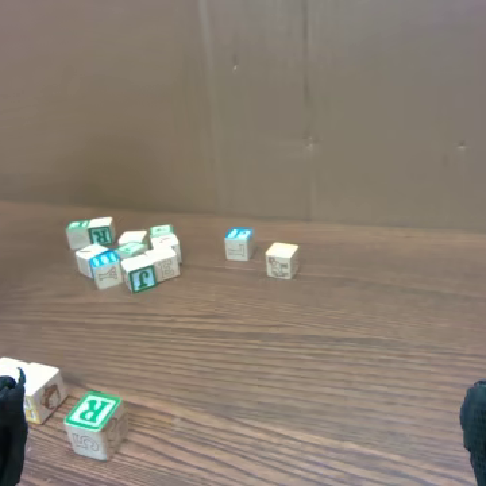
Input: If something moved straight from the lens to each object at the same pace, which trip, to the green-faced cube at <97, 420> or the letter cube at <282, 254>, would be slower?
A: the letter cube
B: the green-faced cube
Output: A
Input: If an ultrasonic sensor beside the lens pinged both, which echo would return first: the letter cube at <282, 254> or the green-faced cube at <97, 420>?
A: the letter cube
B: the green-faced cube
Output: B
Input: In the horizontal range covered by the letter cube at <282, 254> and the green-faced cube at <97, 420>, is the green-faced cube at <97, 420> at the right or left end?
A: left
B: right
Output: A
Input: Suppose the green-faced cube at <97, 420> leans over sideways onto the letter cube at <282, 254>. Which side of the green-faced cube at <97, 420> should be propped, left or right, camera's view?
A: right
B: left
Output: A
